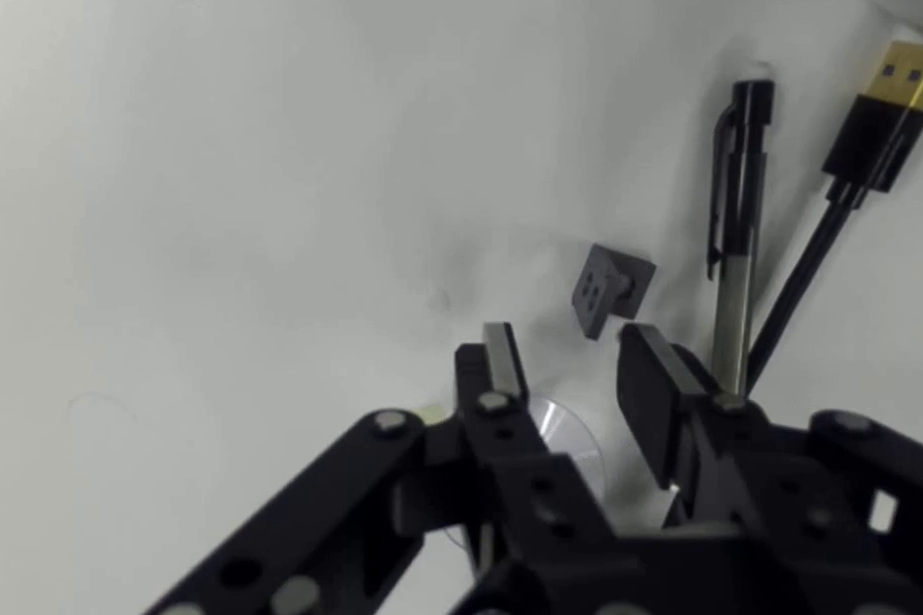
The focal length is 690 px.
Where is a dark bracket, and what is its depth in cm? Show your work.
Position in the image: (616, 275)
Endpoints: (591, 338), (625, 254)
Span in the image = √((625 − 591)² + (338 − 254)²) = 91 px
Actual span ≈ 2.2 cm
Distance = focal length × actual span ÷ span in the image = 690 × 2.2 ÷ 91 = 16.7 cm
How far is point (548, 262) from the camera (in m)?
0.17
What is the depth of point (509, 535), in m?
0.09
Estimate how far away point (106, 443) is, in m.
0.20
